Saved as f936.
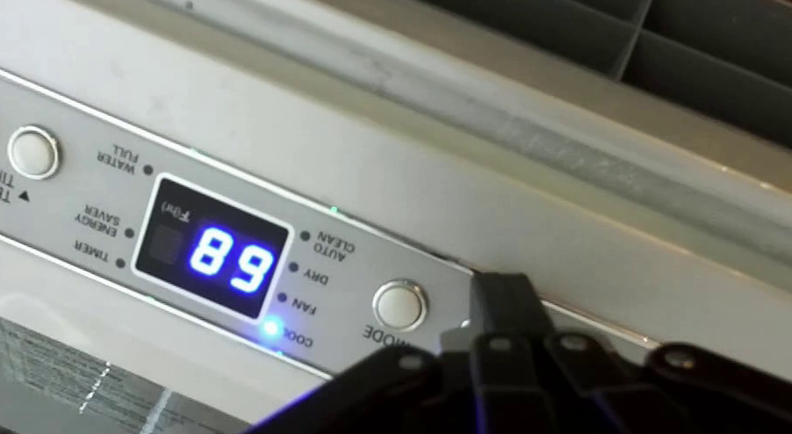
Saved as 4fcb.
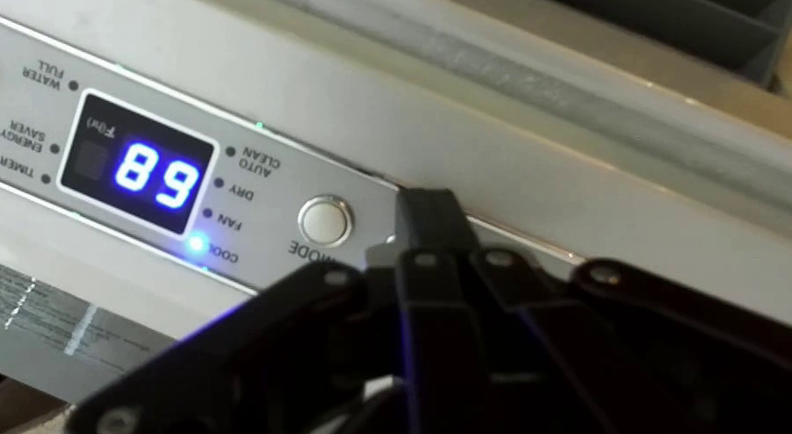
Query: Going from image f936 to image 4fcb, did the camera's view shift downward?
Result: yes
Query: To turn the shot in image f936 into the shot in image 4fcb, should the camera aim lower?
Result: yes
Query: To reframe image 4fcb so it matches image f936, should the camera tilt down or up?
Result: up
